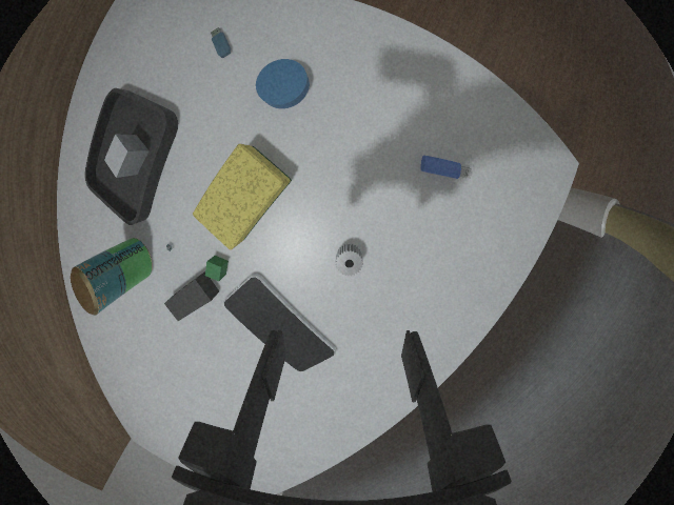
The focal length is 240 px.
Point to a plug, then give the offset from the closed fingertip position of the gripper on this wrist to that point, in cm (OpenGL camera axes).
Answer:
[444,167], offset (10.6, 13.3, -10.1)

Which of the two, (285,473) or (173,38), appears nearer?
(173,38)

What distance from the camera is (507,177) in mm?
225

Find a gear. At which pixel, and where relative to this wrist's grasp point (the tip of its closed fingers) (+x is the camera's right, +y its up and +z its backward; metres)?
(349, 254), offset (0.009, 0.045, -0.126)

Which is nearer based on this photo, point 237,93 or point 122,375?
point 237,93

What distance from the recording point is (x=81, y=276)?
0.16 metres

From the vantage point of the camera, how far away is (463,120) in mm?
207

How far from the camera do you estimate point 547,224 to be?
240 millimetres

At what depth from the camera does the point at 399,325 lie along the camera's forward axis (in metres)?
0.30

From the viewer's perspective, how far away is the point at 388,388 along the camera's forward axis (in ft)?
1.13

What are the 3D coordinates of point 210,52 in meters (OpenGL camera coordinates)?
(-0.152, 0.240, -0.183)

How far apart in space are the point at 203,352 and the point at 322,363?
205 mm

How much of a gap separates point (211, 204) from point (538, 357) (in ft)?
1.74

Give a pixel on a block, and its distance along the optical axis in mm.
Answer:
[192, 297], 266 mm

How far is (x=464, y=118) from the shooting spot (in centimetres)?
20.6

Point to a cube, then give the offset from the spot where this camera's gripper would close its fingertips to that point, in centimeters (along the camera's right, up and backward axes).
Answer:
(216, 267), offset (-14.5, 2.9, -14.0)

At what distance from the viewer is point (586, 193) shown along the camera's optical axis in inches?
10.20

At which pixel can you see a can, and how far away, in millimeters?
[110, 275], 195 millimeters

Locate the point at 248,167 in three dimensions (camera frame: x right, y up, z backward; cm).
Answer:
(-8.2, 7.9, -20.1)

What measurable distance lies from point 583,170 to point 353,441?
1.70m

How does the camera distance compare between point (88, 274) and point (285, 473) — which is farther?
point (285, 473)

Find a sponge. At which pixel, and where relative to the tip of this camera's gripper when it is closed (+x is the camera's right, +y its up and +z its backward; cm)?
(240, 195), offset (-9.5, 10.1, -9.5)

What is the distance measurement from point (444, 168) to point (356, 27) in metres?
0.19
